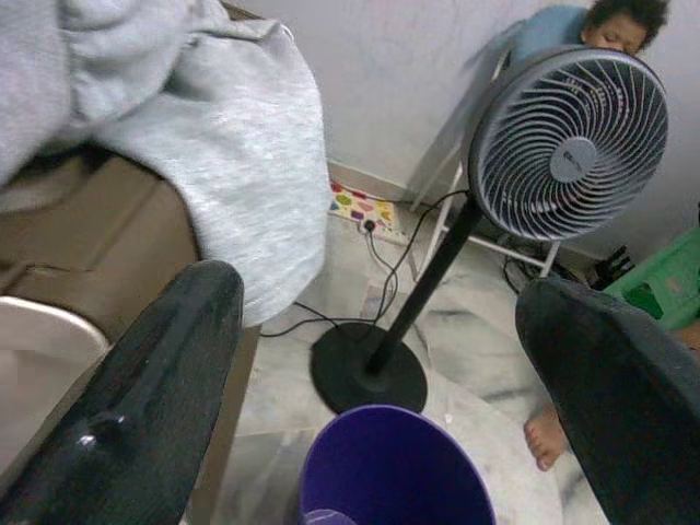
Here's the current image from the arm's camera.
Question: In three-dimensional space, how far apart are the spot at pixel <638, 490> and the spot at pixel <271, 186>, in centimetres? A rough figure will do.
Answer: Roughly 20 cm

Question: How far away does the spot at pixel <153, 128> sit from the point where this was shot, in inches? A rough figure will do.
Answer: Roughly 8 in

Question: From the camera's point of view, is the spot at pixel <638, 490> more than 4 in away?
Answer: No

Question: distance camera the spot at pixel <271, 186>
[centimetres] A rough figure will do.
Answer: Roughly 23 cm

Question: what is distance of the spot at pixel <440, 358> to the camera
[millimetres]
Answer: Roughly 1194 mm

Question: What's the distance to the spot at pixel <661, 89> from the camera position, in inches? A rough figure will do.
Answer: Roughly 22 in

